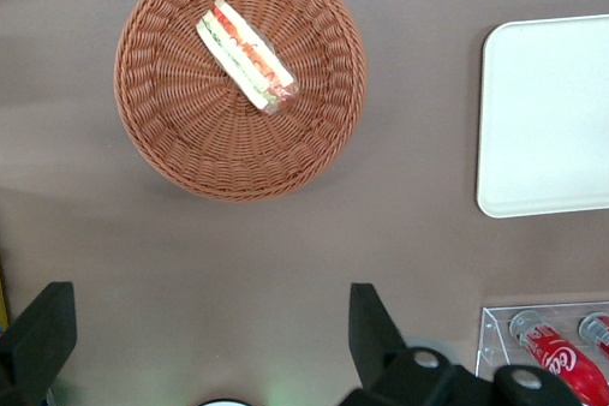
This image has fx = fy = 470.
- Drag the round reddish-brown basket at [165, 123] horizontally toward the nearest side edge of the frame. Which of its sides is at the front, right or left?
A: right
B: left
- B
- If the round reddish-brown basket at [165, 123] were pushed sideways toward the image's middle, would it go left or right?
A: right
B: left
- A
